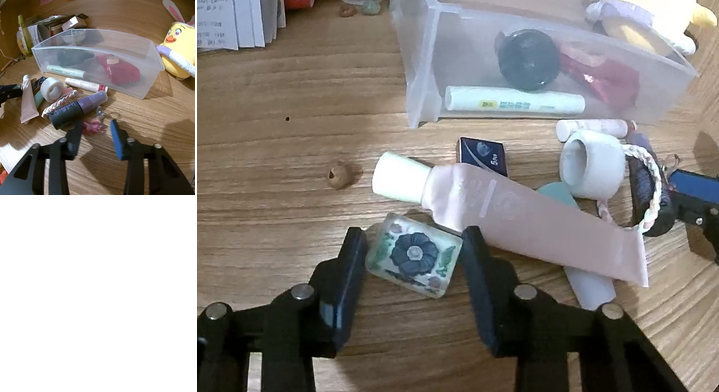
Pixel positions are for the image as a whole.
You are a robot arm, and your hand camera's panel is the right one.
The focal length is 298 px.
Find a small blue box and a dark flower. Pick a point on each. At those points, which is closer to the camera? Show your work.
Small blue box: pixel (483, 155), depth ≈ 16.2 cm
Dark flower: pixel (415, 257), depth ≈ 11.8 cm
Compare the depths: 11.8 < 16.2
Closer: dark flower
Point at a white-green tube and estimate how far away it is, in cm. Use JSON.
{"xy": [512, 103], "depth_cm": 18.1}
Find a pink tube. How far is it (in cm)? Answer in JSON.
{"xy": [512, 216], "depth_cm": 12.2}
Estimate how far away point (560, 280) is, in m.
0.126
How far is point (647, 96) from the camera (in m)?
0.188
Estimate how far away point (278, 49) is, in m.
0.219
